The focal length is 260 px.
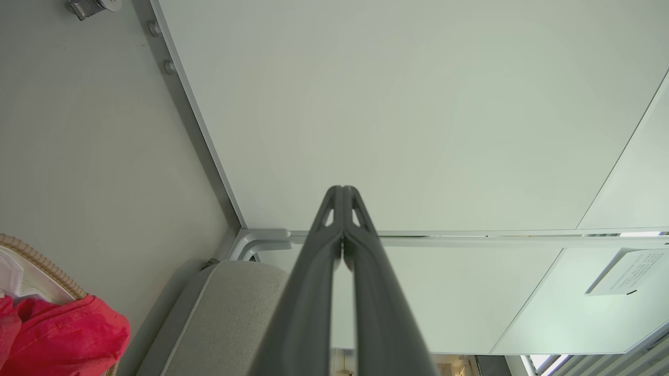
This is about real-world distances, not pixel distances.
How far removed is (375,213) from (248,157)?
0.437 meters

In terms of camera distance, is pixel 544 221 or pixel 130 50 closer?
pixel 130 50

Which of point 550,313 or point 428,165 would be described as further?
point 550,313

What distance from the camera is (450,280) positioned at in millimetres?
1003

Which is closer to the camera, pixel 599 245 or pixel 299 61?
pixel 299 61

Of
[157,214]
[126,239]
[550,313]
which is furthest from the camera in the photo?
[550,313]

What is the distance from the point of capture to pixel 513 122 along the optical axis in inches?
24.09

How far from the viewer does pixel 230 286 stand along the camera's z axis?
2.042 ft

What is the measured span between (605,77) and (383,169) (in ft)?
1.754

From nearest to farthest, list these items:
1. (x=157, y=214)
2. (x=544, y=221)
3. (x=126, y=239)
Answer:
(x=126, y=239)
(x=157, y=214)
(x=544, y=221)

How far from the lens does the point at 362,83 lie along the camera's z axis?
595mm

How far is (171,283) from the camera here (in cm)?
66.1

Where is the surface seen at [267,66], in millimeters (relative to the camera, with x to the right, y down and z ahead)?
(-159, -262, 589)

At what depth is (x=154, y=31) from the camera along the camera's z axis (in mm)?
603

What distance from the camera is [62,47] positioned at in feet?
1.339

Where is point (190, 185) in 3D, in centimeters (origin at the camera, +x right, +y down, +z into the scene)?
(-42.6, 1.8, 74.0)

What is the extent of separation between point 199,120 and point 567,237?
1.205m

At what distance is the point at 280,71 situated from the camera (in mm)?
594

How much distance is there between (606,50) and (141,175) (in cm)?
104.5

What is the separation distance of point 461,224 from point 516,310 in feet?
2.128

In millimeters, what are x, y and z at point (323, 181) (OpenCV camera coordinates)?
(-38, 7, 780)

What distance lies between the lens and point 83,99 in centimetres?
44.6

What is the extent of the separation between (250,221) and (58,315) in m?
0.624
